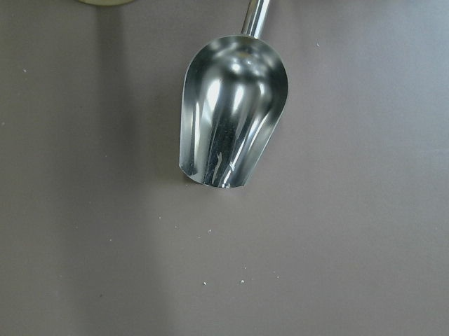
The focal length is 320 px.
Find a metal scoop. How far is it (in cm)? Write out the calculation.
Pixel: (236, 85)
Edge pixels: (183, 87), (285, 98)
Span in the image = sqrt((285 - 183)**2 + (98 - 87)**2) = 103 px
Real span ~ 9.5 cm
Depth = focal length * real span / span in the image = 320 * 9.5 / 103 = 29.5 cm
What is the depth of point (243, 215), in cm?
34.1
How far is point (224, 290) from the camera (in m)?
0.34
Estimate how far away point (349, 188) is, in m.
0.35
